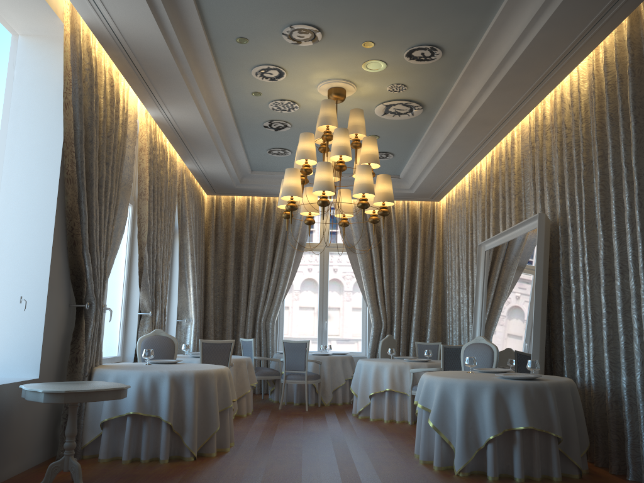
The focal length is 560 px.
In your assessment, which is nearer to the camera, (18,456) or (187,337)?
(18,456)

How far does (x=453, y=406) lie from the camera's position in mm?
5189

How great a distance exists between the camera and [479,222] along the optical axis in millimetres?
9303

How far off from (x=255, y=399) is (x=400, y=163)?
5097 mm

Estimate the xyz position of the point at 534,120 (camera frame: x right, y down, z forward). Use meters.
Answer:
(2.73, -1.56, 7.18)

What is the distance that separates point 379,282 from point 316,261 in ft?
23.6

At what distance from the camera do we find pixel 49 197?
5246 mm

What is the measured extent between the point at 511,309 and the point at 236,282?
6.27m

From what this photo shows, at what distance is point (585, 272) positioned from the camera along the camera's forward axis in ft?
19.2

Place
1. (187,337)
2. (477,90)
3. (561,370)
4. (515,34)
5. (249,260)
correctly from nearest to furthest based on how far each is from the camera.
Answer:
(515,34) → (561,370) → (477,90) → (187,337) → (249,260)

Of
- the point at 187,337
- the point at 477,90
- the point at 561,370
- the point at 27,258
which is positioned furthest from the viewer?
the point at 187,337

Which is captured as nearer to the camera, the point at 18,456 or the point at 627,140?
the point at 18,456

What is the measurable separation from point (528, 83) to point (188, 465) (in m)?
5.37

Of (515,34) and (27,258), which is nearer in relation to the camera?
(27,258)

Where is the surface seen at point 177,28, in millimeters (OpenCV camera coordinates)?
(-1446, -2124, 5564)

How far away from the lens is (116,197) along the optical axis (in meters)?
6.37

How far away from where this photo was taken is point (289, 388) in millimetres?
9803

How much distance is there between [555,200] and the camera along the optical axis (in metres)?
6.69

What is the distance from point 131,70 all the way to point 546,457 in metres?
5.75

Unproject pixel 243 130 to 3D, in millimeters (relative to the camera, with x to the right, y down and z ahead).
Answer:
(-1232, -1733, 8705)

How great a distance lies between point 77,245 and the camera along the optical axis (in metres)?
5.45

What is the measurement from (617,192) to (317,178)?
9.90 ft

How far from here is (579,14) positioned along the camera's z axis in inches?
195
